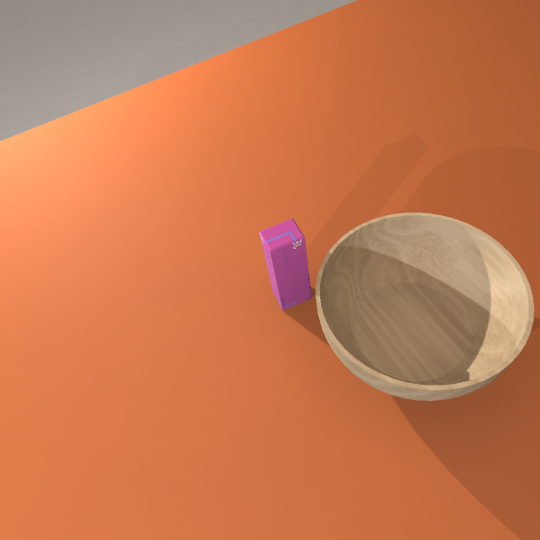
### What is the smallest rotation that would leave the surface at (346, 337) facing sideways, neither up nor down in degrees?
44 degrees

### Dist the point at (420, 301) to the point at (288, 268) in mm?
85 mm

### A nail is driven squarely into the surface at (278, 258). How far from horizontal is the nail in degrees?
0 degrees

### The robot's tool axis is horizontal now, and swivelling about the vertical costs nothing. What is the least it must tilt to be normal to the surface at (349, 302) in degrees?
45 degrees

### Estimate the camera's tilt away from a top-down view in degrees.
36 degrees

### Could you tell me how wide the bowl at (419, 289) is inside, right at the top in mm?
103 mm

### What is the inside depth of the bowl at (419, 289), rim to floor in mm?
42 mm

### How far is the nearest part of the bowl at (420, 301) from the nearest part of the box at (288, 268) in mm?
11 mm

